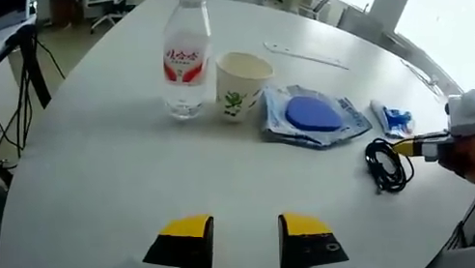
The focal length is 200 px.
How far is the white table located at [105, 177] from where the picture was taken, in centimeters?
18.4cm
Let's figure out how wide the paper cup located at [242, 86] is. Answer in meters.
0.064m
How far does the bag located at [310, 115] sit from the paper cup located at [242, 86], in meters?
0.139m
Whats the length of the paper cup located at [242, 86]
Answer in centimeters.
9.4cm
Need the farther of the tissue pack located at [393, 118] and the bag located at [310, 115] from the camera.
The tissue pack
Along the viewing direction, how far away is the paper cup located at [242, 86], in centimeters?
24.4cm
